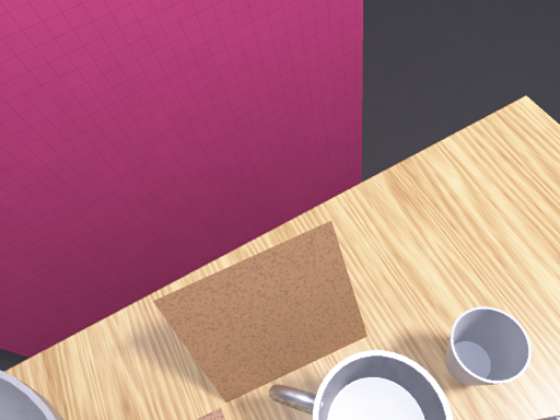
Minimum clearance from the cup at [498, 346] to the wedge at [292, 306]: 0.062 meters
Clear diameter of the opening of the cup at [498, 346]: 0.046 meters
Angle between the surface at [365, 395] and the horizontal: 0 degrees
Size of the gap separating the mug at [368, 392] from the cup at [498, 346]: 0.024 meters
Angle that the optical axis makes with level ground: 60 degrees
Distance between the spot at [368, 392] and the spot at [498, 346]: 0.103 meters
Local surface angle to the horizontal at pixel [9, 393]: 67 degrees
